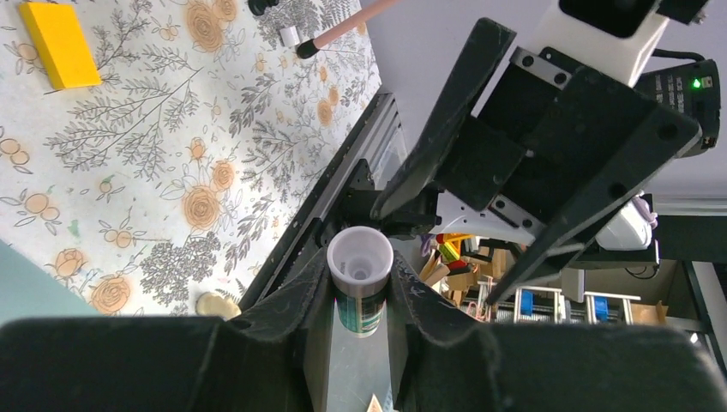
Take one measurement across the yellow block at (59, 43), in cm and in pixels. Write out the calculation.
True size ~ 2.8 cm
Edge pixels: (39, 53), (82, 34)
Size in the image = sqrt((82 - 39)**2 + (53 - 34)**2) = 47 px
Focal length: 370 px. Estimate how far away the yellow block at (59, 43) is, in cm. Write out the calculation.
Depth = focal length * true size / size in the image = 370 * 2.8 / 47 = 22.0 cm
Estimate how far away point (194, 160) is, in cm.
34.1
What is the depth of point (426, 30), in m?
0.684
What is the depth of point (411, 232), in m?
0.520
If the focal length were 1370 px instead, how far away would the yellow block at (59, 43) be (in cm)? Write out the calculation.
Depth = focal length * true size / size in the image = 1370 * 2.8 / 47 = 81.6 cm
